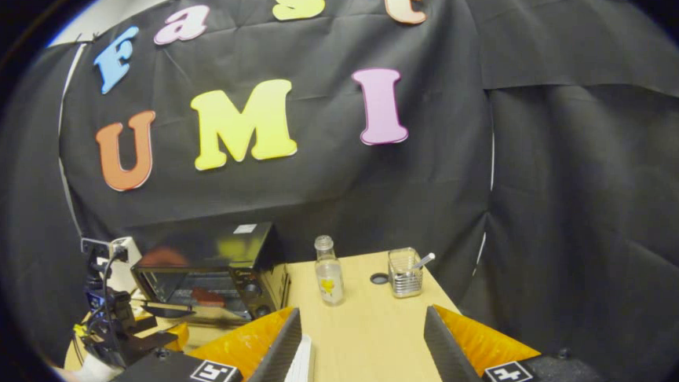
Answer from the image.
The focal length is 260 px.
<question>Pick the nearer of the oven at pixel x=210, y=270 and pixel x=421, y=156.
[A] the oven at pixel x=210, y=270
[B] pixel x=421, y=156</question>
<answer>A</answer>
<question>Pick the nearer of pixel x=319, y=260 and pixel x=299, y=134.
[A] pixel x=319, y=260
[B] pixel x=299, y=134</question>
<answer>A</answer>
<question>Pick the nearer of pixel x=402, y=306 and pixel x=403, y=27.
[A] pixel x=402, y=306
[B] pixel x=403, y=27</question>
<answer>A</answer>
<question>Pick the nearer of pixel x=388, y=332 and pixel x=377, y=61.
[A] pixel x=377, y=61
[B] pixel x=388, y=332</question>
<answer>B</answer>
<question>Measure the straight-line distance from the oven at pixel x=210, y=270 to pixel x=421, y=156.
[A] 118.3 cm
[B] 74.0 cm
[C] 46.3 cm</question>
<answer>B</answer>
